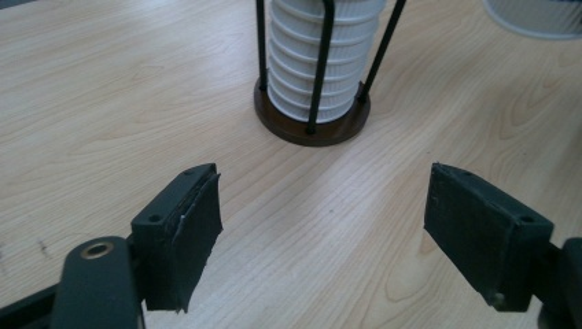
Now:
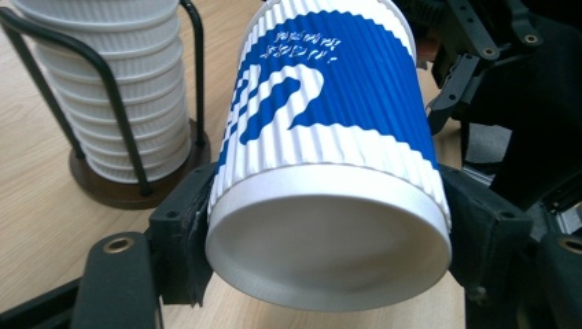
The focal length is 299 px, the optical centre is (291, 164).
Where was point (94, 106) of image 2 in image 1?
[299, 41]
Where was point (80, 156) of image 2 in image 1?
[262, 88]
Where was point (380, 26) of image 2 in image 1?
out of view
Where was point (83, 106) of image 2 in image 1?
[288, 39]
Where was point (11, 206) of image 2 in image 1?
[211, 116]
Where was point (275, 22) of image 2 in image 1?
out of view
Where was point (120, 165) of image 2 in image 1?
[297, 101]
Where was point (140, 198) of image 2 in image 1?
[304, 135]
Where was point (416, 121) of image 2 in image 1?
out of view
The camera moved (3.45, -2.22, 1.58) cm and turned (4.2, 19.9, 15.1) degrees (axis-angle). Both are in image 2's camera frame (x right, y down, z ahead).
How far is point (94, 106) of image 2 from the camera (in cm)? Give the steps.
Same point in image 1: (299, 41)
Lens distortion: small
Corrected for the turn = (299, 41) rotated by (-4.2, -19.9, -15.1) degrees = (162, 74)
Disparity in x = 162 - 94 = 68 px
Pixels from centre = 162 - 291 = -129 px
Depth = (focal length * move right - pixels from centre * move ahead) / disparity = (299 * 3.45 - (-129) * 1.58) / 68 = (1031.55 - (-203.82)) / 68 = 1235.37 / 68 = 18.2 cm
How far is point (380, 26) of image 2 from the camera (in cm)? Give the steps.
Same point in image 1: out of view, so can't triangulate
Estimated depth ≈ 8.5 cm
